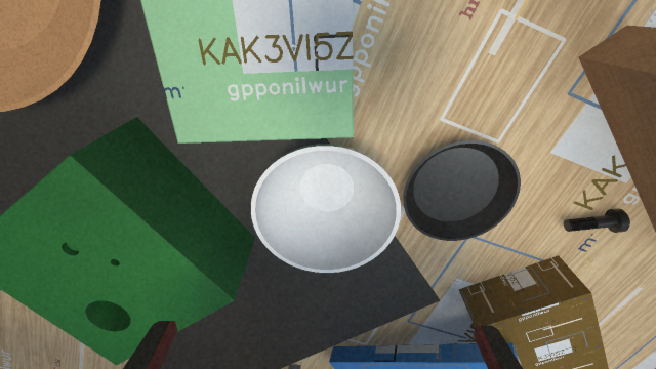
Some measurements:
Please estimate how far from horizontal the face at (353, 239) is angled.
55 degrees
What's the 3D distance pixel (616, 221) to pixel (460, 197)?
100 millimetres
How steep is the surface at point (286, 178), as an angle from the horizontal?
46 degrees
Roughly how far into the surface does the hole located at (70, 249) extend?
4 millimetres
